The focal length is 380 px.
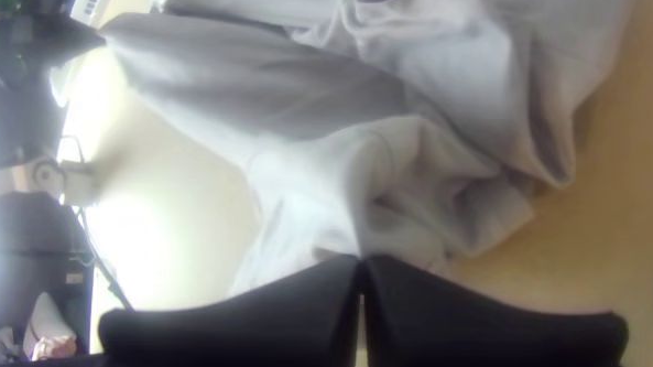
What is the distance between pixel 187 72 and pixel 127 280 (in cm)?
33.3

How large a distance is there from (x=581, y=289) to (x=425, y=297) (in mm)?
194

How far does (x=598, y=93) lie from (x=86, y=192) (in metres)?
0.68

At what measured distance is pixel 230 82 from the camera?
275mm

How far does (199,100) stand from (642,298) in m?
0.35

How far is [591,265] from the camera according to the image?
187 millimetres

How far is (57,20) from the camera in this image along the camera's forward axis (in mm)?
385

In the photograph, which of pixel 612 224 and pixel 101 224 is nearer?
pixel 612 224

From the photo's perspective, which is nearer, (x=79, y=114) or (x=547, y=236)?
(x=547, y=236)

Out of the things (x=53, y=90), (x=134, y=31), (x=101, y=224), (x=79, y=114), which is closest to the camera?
(x=134, y=31)

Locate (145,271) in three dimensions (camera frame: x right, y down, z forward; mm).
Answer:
(-235, 115, 441)

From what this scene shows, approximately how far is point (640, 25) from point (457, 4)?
0.487ft

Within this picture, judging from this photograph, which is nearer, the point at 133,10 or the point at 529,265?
the point at 529,265

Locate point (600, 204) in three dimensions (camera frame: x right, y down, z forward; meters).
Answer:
(0.167, 0.016, 0.187)

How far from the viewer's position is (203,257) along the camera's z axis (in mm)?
376

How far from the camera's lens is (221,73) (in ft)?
0.92

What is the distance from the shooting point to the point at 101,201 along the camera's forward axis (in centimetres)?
53.5

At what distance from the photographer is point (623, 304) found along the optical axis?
0.17 metres

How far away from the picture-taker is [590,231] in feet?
0.62

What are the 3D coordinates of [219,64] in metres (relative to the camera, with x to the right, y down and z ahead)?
(-0.087, -0.093, 0.284)

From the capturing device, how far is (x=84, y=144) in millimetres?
610

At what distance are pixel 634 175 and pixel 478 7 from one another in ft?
0.47

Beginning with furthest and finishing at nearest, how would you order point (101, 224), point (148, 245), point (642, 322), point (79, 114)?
point (79, 114) → point (101, 224) → point (148, 245) → point (642, 322)
